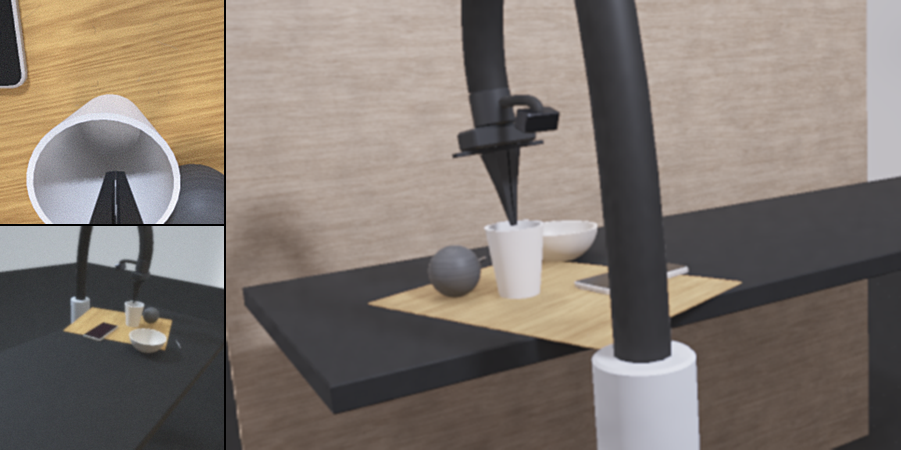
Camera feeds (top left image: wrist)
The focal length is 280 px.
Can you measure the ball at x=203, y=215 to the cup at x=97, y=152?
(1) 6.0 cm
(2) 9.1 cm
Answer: 2
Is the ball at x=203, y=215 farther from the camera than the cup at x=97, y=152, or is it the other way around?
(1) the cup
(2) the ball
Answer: 1
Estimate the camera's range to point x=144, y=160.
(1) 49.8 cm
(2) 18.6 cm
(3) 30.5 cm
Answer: 2
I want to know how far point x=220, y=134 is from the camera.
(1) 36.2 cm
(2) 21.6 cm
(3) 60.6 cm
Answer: 2
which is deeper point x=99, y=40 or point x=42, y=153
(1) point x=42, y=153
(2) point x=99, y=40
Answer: 2
